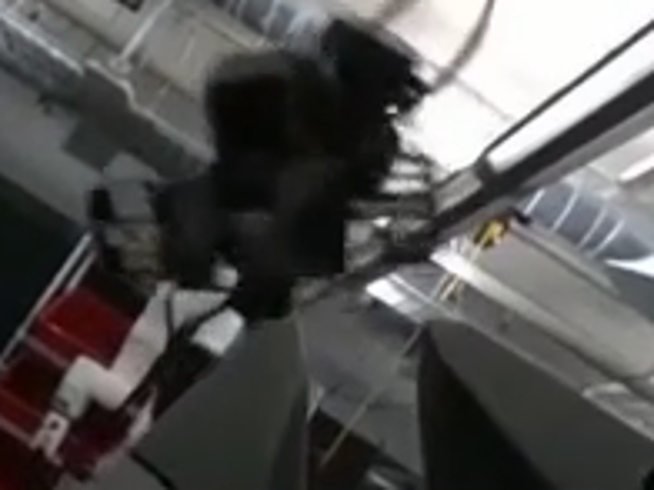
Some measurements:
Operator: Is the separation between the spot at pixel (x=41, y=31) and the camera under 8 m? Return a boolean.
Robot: True
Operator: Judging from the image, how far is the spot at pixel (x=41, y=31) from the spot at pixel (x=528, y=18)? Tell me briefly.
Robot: Around 2.13 m.
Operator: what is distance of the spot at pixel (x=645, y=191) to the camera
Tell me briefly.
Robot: 3.71 m.
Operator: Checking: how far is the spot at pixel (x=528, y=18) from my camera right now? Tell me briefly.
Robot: It's roughly 3.16 m from the lens.
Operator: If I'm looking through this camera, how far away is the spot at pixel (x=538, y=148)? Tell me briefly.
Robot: The depth is 2.71 m.
